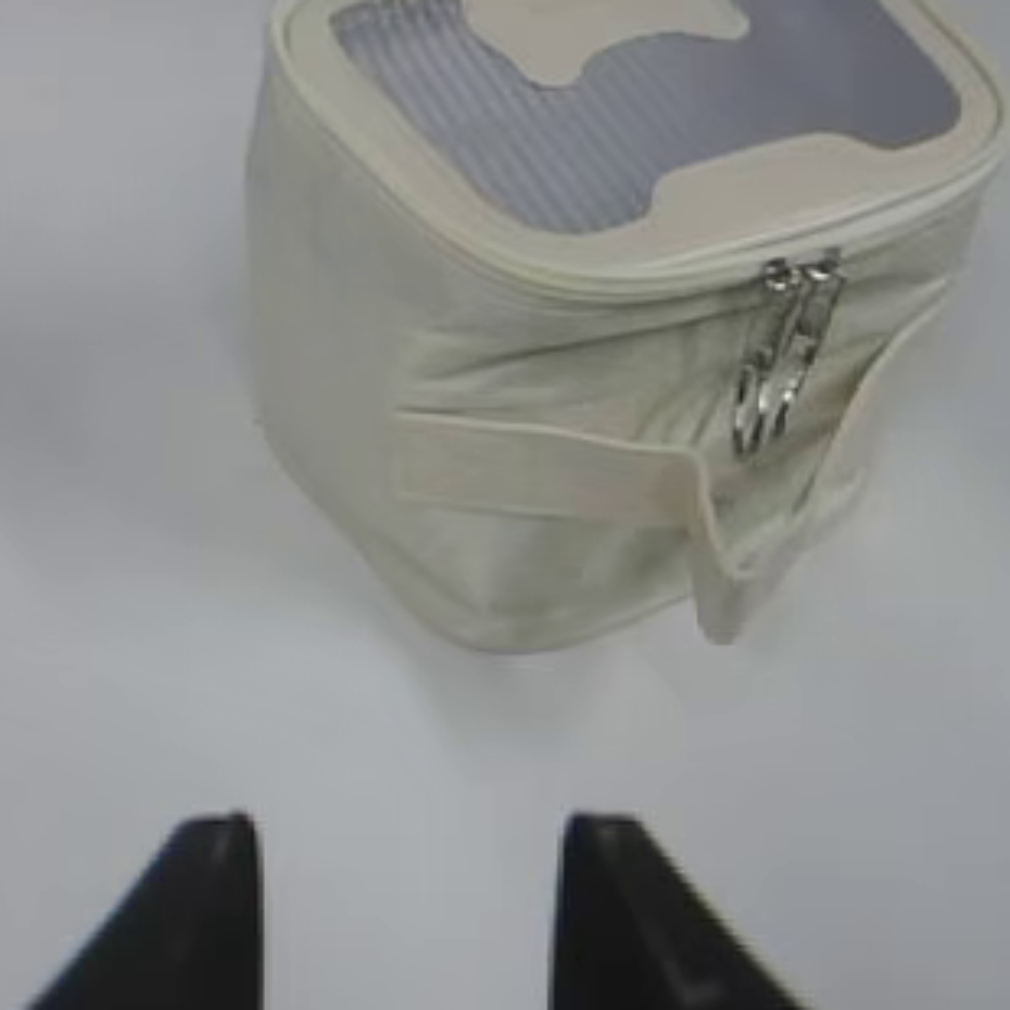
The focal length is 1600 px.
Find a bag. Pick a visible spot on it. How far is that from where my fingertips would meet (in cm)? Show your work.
Where the fingertips would meet: pixel (408, 964), depth ≈ 12.0 cm
Bag: pixel (617, 288), depth ≈ 36.2 cm
Ahead = object depth − fingertip depth = 36.2 − 12.0 = 24.2 cm
Right of the fingertips ≈ 5.3 cm
Down from the fingertips ≈ -8.1 cm
Straight-line distance = √(ahead² + right² + down²) = √(24.2² + 5.3² + (-8.1)²) = 26.1 cm
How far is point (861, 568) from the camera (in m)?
0.493
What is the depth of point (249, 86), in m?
0.679
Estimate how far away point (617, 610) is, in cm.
46.6
